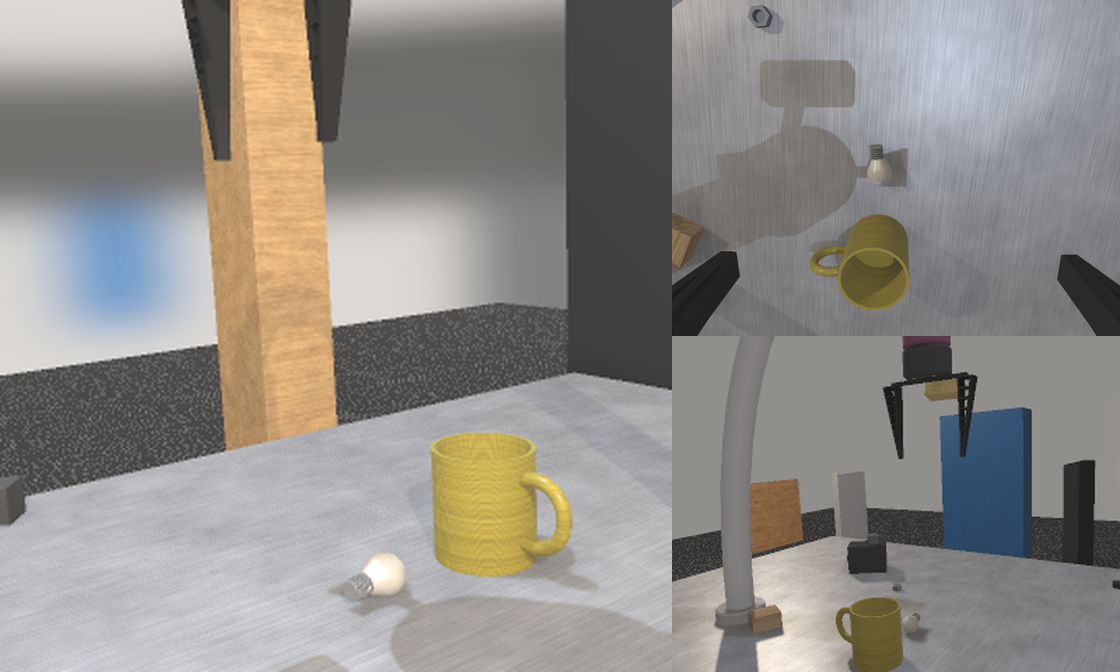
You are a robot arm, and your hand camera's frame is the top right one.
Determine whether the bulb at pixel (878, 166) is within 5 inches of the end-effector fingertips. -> Nope
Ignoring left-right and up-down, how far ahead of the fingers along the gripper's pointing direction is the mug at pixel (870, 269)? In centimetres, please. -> 27 centimetres
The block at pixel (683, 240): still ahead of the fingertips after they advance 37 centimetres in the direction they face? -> Nope
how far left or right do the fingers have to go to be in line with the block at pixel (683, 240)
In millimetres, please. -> Left by 247 millimetres
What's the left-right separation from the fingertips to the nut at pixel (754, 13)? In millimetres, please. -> Left by 146 millimetres
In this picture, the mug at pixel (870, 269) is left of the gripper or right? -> Left
